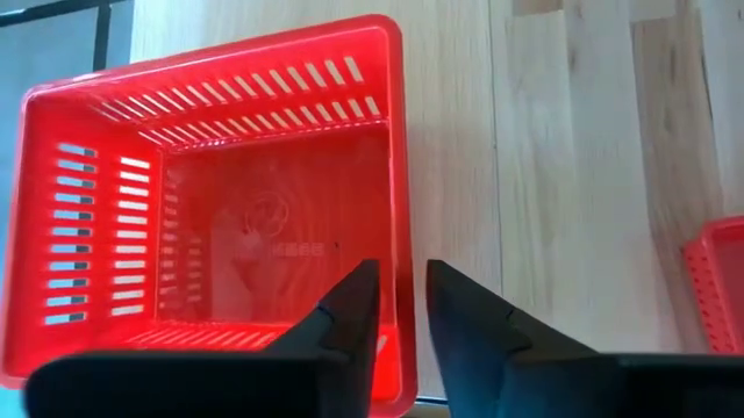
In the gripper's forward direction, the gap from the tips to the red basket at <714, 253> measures 3 inches.
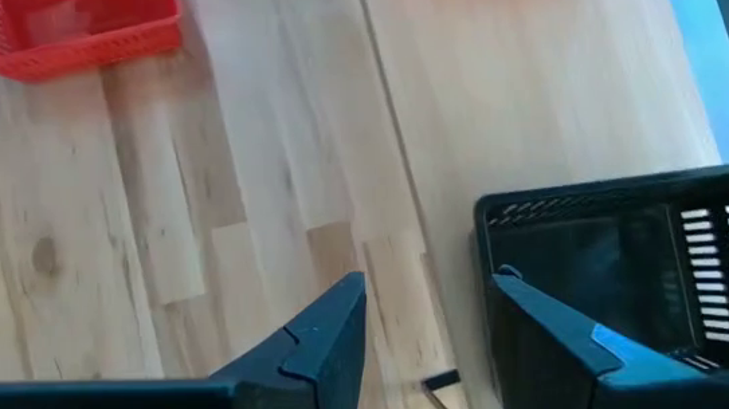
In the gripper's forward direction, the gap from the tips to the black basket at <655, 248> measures 6 inches.
